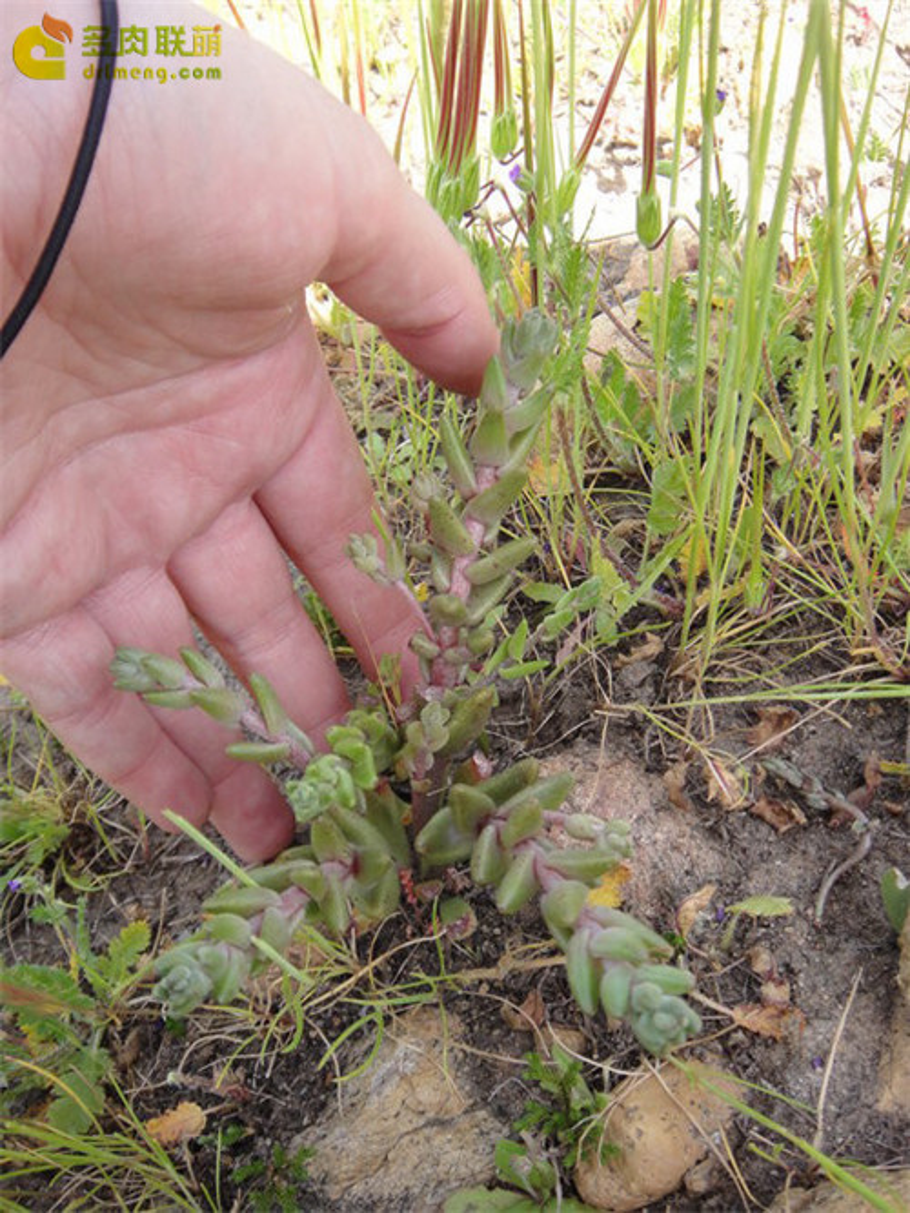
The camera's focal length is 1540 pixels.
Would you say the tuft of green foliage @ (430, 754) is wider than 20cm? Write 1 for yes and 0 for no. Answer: 0
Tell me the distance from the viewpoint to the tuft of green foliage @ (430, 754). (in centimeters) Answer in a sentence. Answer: The camera is separated from the tuft of green foliage @ (430, 754) by 30.8cm.
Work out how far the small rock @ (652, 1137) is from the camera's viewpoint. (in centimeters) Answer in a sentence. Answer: Judging by eye, the small rock @ (652, 1137) is 28.9cm from the camera.
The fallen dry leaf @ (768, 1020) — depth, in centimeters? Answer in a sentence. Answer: Along the camera's viewing axis, the fallen dry leaf @ (768, 1020) is 30.1cm out.
